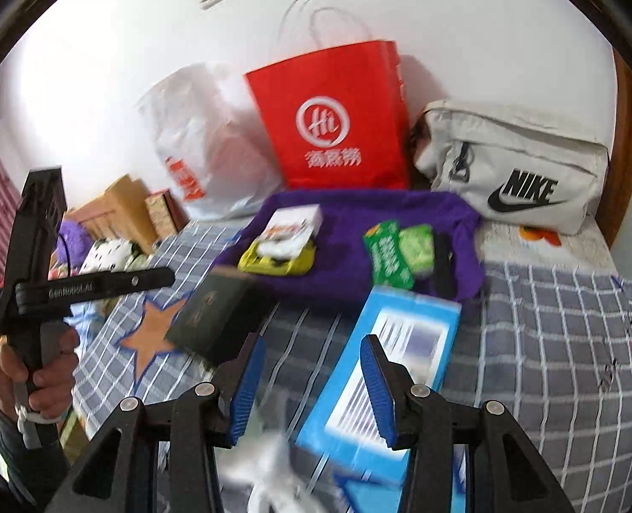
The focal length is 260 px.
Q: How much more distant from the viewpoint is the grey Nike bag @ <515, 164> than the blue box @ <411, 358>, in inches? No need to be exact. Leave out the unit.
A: 3
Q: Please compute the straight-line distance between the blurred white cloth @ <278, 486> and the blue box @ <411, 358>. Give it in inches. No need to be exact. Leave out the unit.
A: 6
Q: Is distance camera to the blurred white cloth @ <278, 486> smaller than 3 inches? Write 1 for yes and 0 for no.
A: 0
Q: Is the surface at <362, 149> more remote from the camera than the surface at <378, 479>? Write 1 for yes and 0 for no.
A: 1
